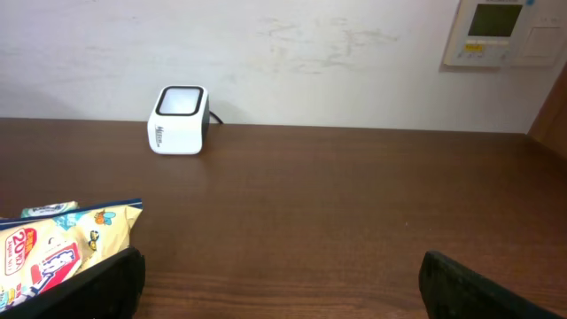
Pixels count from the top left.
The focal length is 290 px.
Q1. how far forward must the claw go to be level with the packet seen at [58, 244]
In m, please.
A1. I'd say 0.122 metres.

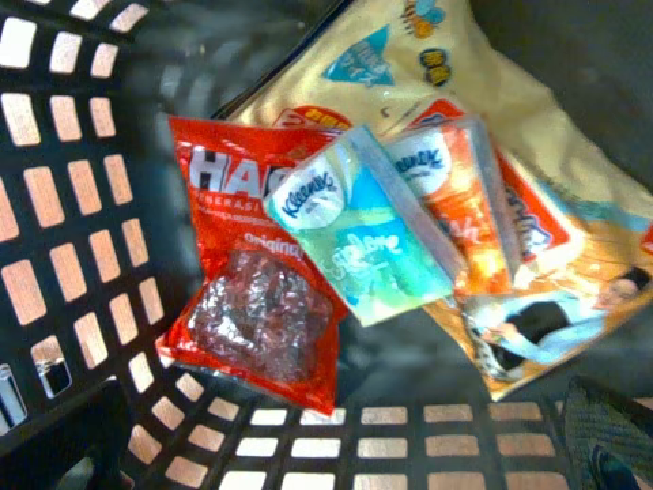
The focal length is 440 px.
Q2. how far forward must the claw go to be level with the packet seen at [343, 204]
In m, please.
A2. I'd say 0.093 metres.

